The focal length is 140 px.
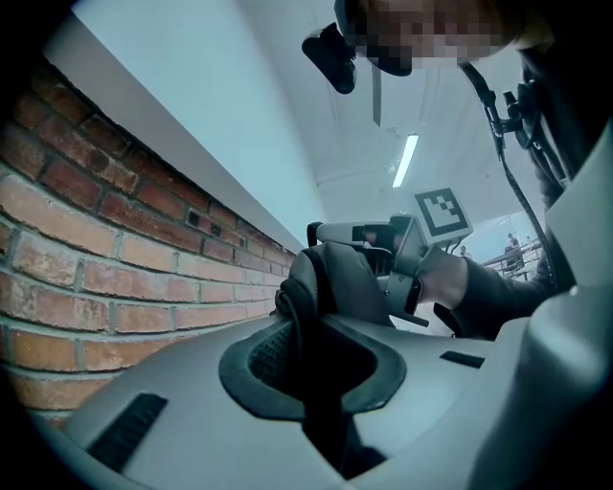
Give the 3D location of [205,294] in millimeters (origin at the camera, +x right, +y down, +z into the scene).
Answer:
(-246, 124, 293)

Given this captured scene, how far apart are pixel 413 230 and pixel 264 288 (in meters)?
0.550

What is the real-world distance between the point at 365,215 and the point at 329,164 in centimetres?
164.2

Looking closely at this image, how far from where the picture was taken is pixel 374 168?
6.488 feet

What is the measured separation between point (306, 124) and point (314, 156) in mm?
501

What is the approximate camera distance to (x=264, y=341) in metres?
0.065

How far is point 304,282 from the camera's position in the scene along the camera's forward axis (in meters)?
0.104

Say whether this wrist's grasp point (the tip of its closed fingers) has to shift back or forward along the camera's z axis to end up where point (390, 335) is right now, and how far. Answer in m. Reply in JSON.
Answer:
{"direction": "back", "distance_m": 0.045}

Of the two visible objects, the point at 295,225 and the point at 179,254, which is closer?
the point at 179,254

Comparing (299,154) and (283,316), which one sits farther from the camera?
(299,154)

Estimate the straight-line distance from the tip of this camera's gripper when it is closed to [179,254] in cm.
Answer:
31.6

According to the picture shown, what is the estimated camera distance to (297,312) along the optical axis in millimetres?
94

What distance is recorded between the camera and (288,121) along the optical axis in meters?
0.984

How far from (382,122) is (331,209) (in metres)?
1.909

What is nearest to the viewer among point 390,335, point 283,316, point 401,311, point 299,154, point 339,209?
point 390,335

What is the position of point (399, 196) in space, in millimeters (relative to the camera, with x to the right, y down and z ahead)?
(1948, -978, 2697)

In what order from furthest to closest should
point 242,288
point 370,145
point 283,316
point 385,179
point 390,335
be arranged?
1. point 385,179
2. point 370,145
3. point 242,288
4. point 283,316
5. point 390,335

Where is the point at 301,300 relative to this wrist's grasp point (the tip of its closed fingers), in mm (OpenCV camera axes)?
(-13, -12, -13)

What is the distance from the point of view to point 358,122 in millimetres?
1465

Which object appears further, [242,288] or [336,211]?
[336,211]

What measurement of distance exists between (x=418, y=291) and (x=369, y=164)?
2.427 metres

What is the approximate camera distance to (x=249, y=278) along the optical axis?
18.77 inches

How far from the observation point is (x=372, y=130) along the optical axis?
5.056 ft

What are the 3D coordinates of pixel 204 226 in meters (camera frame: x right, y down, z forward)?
(-0.269, -0.042, 0.328)

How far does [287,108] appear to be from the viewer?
105.6 cm

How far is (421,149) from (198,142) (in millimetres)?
2892

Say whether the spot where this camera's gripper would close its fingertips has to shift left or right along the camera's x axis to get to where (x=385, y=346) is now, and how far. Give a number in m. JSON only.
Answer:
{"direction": "right", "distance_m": 0.029}
